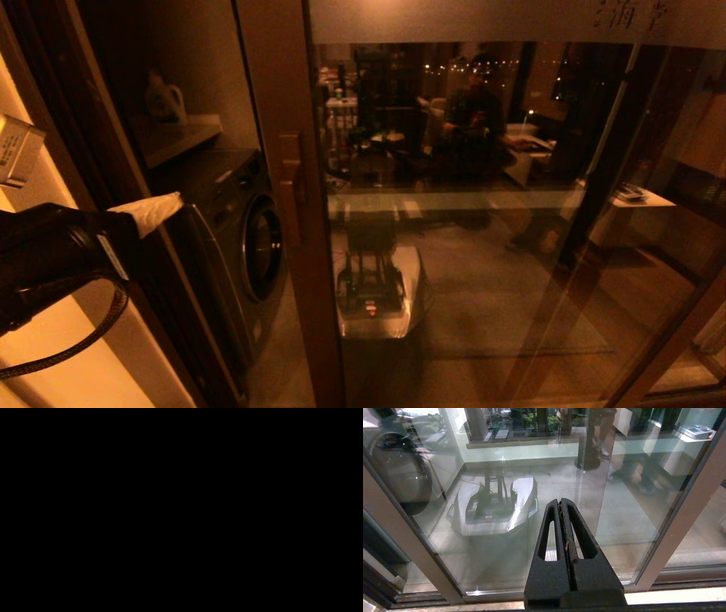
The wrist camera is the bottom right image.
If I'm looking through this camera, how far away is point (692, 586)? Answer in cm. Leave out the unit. 97.3
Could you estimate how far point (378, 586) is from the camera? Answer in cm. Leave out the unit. 86.7
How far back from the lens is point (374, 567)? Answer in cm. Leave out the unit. 86.7
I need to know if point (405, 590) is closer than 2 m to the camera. Yep.
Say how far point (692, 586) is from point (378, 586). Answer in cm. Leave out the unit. 159.6
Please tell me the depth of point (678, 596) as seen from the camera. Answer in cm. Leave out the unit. 94.3
